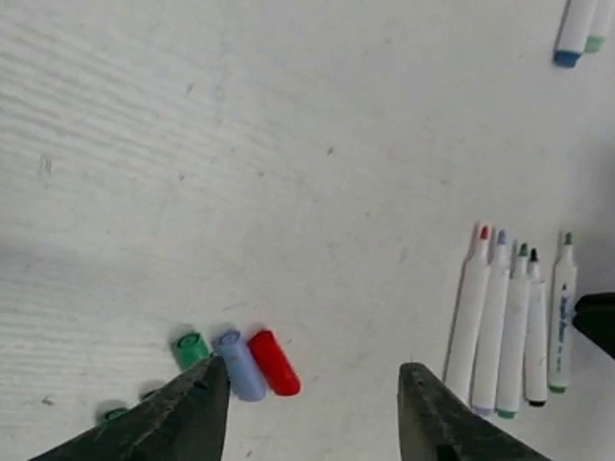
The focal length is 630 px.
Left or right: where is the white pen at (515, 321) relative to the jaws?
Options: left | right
right
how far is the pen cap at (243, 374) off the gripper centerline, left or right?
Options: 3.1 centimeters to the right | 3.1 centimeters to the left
3.1 centimeters to the left
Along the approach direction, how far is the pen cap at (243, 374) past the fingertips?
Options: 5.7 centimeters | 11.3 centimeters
5.7 centimeters
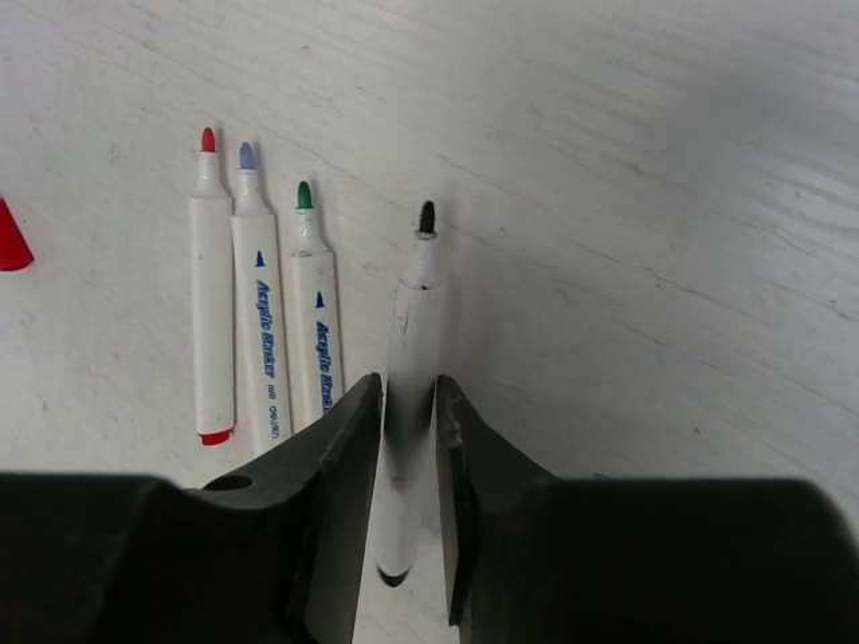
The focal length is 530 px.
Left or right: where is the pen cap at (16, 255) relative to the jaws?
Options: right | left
left
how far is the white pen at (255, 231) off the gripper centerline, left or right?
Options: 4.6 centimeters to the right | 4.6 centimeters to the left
4.6 centimeters to the left
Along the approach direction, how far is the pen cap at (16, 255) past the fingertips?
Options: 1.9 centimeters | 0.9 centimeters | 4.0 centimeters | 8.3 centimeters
8.3 centimeters
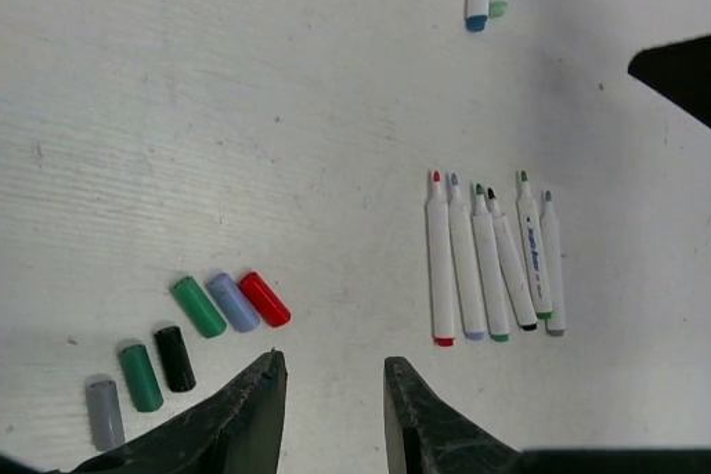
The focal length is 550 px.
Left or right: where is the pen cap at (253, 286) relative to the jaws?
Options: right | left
left
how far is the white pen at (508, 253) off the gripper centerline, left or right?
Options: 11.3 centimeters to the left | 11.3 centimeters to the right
11.3 centimeters to the right
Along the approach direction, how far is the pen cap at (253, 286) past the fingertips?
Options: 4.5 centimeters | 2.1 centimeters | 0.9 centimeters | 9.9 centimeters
9.9 centimeters
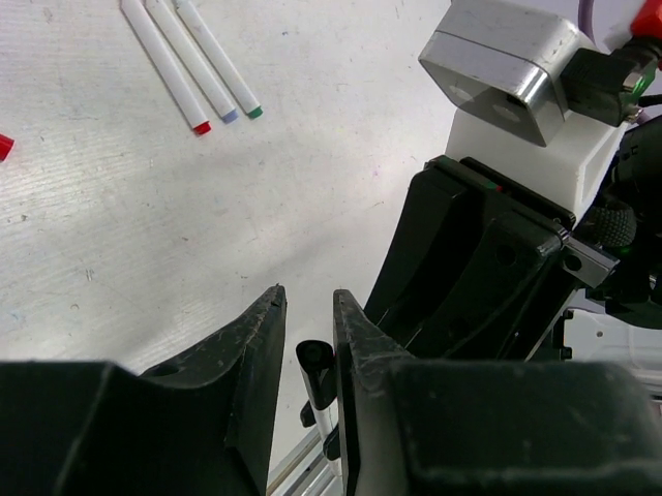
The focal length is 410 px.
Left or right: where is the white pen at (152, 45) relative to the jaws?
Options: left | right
left
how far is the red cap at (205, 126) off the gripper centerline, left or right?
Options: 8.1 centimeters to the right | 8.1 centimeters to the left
8.1 centimeters to the left
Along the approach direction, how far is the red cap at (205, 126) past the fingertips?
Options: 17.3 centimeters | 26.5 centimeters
17.3 centimeters
